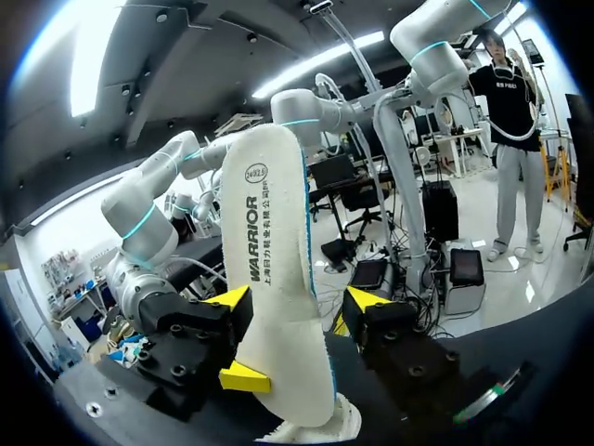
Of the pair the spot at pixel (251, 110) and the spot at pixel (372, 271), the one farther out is the spot at pixel (251, 110).
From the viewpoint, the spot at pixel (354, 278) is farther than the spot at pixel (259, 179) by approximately 965 mm.
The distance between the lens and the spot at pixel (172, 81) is 2154 mm.
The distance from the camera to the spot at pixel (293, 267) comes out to 100 mm.
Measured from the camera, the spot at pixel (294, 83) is 3660 mm away.
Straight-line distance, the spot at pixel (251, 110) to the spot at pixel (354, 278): 5000 mm.
